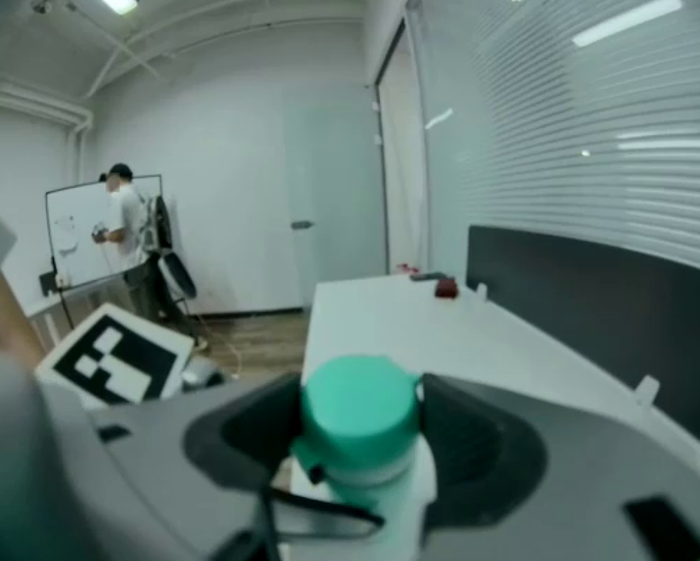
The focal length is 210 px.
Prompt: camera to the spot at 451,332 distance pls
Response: 20.5 in

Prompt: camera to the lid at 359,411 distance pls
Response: 3.3 in

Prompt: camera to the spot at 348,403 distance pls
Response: 3.4 in

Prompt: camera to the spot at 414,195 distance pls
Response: 85.9 in

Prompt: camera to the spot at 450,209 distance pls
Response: 33.5 in

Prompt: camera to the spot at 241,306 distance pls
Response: 92.8 in

